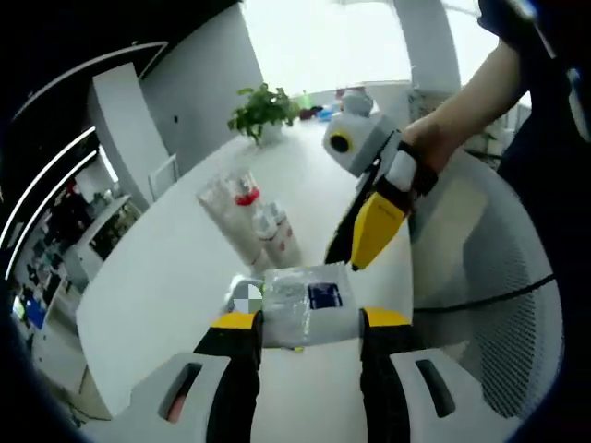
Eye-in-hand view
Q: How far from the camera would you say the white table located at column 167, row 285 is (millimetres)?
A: 384
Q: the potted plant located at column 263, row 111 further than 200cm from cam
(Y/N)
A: N
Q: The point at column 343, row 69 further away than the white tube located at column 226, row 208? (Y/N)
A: Y
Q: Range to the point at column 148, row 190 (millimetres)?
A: 2156
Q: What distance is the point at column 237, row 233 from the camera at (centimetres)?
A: 29.3
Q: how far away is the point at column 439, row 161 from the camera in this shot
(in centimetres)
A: 17.9
